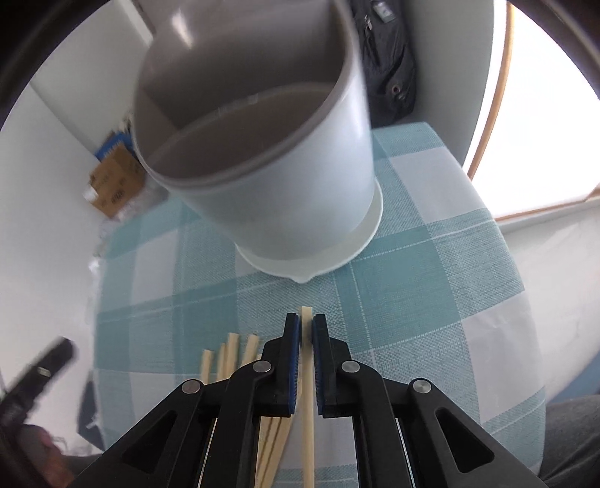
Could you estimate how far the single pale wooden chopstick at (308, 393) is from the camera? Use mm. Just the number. 113
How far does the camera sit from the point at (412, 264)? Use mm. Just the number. 138
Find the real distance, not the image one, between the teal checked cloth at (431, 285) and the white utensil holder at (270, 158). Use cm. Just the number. 11.8
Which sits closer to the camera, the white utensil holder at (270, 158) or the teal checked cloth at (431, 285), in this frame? white utensil holder
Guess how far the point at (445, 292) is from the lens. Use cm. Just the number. 12.5
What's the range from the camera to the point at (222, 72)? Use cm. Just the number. 8.2
